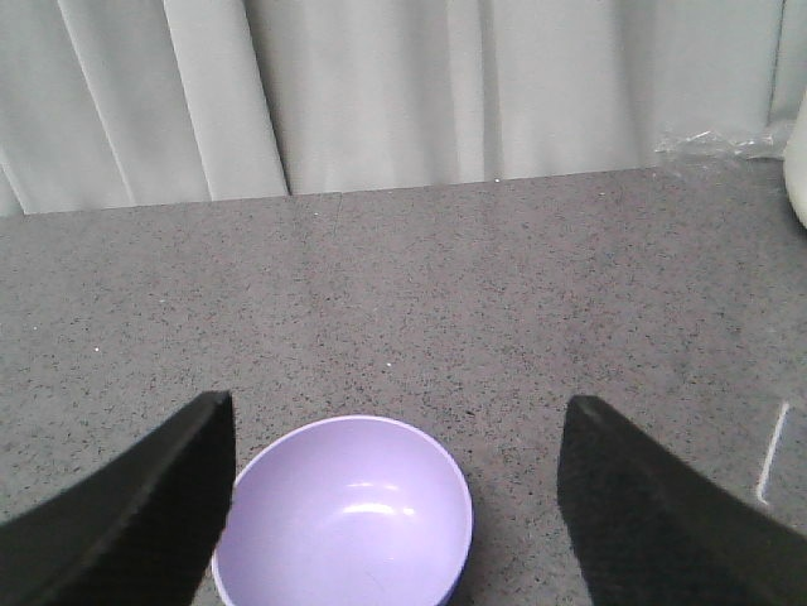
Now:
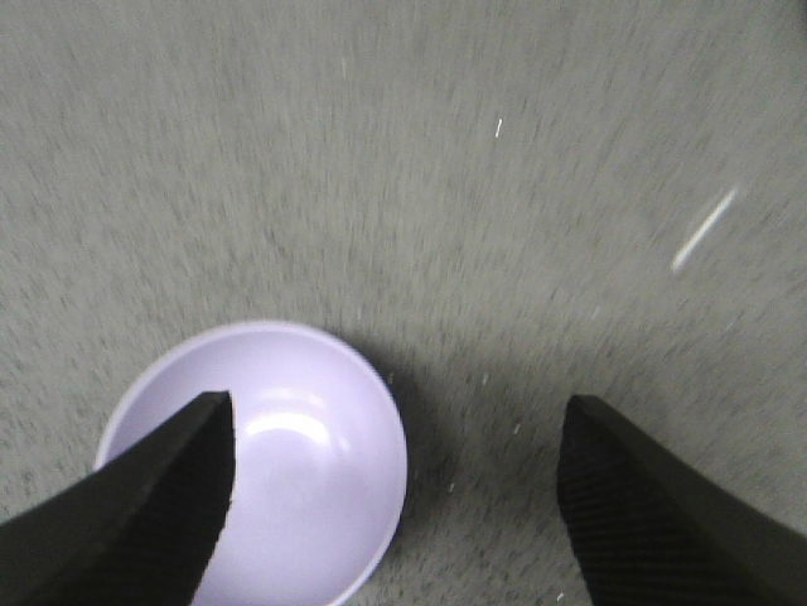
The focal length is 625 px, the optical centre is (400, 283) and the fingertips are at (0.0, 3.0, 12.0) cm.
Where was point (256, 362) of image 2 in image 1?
[346, 450]
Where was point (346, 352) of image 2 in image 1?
[420, 431]
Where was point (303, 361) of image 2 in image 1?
[384, 447]
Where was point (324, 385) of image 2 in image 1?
[401, 471]
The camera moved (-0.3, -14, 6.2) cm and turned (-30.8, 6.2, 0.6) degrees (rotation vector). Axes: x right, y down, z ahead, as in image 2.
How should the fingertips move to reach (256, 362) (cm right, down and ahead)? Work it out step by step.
Match in image 1: (346, 450)
Lens distortion: small
With the camera's turn undone = (346, 450) rotated by (30.8, -6.2, -0.6) degrees = (275, 106)
Disparity in y = 106 - 362 = -256 px
Pixels from centre = 106 - 283 = -177 px
Depth = (focal length * move down - pixels from centre * move ahead) / disparity = (625 * (-14) - (-177) * 6.2) / (-256) = (-8750 - (-1097.4)) / (-256) = -7652.6 / (-256) = 29.9 cm
Right of the camera = (x - centre x) * depth / focal length = (256 - 400) * 29.9 / 625 = -6.9 cm
Down from the camera = (y - centre y) * depth / focal length = (362 - 283) * 29.9 / 625 = 3.8 cm
From the fingertips = (right, down, depth) - fingertips = (-6.9, 3.8, 29.9) - (0.0, 3.0, 12.0) = (-6.9, 0.8, 17.9) cm
Is that point where the fingertips would close? no
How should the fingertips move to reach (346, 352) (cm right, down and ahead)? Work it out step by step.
Match in image 1: (420, 431)
Lens distortion: small
With the camera's turn undone = (420, 431) rotated by (30.8, -6.2, -0.6) degrees = (350, 86)
Disparity in y = 86 - 352 = -266 px
Pixels from centre = 86 - 283 = -197 px
Depth = (focal length * move down - pixels from centre * move ahead) / disparity = (625 * (-14) - (-197) * 6.2) / (-266) = (-8750 - (-1221.4)) / (-266) = -7528.6 / (-266) = 28.3 cm
Right of the camera = (x - centre x) * depth / focal length = (346 - 400) * 28.3 / 625 = -2.4 cm
Down from the camera = (y - centre y) * depth / focal length = (352 - 283) * 28.3 / 625 = 3.1 cm
From the fingertips = (right, down, depth) - fingertips = (-2.4, 3.1, 28.3) - (0.0, 3.0, 12.0) = (-2.4, 0.1, 16.3) cm
Is that point where the fingertips would close? no
